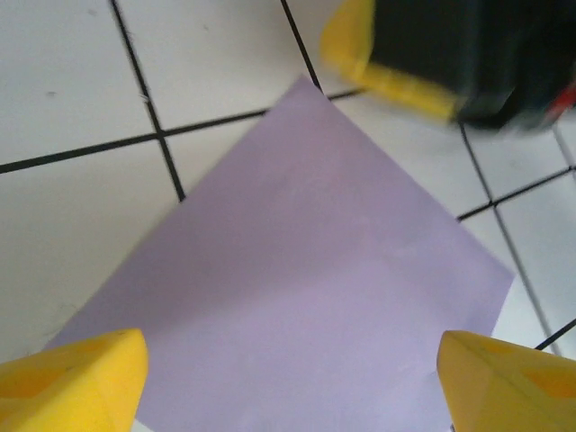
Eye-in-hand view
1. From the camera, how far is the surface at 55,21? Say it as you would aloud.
eighteen centimetres
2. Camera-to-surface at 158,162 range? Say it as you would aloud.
eighteen centimetres
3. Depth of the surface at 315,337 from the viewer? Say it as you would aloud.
nineteen centimetres
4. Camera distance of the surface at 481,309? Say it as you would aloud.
twenty-three centimetres
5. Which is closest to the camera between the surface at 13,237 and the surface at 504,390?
the surface at 504,390
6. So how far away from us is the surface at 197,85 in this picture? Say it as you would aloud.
nineteen centimetres
